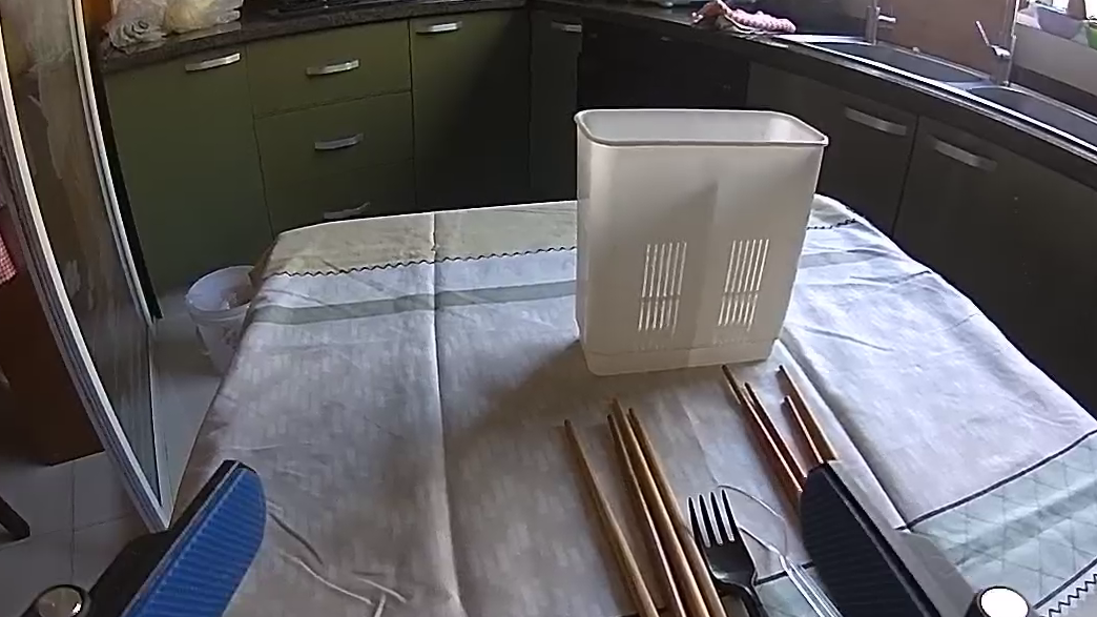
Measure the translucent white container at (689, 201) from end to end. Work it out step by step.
Physical size ≈ 16.2 cm
Edge pixels: (701, 109), (702, 364)
Size in the image = √((702 − 701)² + (364 − 109)²) = 255 px
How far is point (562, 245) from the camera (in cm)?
56.6
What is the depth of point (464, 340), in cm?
44.2
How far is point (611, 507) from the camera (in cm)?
31.2
